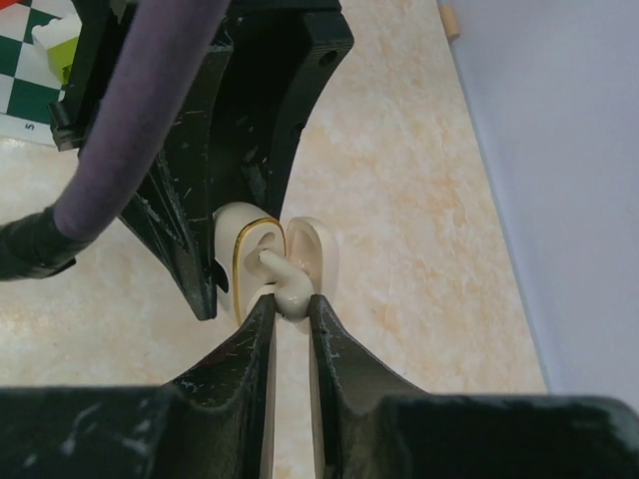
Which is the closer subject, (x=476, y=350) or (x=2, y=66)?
(x=2, y=66)

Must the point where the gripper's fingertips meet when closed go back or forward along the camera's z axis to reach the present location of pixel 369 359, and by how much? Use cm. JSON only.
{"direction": "back", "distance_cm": 5.9}

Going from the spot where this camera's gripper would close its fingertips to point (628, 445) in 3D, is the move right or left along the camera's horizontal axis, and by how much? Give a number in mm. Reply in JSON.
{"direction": "right", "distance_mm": 31}

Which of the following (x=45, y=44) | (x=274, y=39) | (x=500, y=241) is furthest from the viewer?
(x=500, y=241)

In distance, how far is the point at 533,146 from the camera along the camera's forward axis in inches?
24.74

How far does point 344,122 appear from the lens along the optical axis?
1.813 feet

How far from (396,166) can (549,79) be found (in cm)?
24.2

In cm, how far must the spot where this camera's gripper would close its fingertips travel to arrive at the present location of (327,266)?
2.0

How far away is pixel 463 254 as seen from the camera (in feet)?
2.007

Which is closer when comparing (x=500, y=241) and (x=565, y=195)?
(x=565, y=195)

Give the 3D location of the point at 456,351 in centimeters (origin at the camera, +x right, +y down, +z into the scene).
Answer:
(18.2, 14.9, 57.6)

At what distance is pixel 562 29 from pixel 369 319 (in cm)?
45.2

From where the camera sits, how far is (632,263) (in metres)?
0.551

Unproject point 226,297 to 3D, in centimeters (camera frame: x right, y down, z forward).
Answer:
(-3.8, 2.4, 17.3)

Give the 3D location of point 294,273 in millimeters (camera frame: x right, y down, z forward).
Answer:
(-9, 12, 150)

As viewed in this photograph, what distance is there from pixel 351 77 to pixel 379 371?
546 millimetres

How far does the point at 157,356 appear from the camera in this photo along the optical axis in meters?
0.400

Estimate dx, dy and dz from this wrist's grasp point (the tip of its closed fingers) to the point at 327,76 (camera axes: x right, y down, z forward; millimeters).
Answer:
(11, -80, 7)

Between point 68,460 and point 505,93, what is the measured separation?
2.380 ft

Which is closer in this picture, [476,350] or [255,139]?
[255,139]

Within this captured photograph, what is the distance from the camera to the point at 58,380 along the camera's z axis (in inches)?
14.27

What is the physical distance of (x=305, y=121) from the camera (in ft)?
0.556

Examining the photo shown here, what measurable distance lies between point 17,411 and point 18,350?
39.9 cm

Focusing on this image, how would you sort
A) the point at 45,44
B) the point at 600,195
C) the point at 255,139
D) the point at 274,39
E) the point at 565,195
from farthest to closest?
the point at 565,195, the point at 600,195, the point at 45,44, the point at 255,139, the point at 274,39

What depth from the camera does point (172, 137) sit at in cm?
13.0

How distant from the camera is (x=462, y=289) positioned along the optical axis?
60.1 centimetres

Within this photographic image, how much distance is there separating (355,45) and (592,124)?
32.3 centimetres
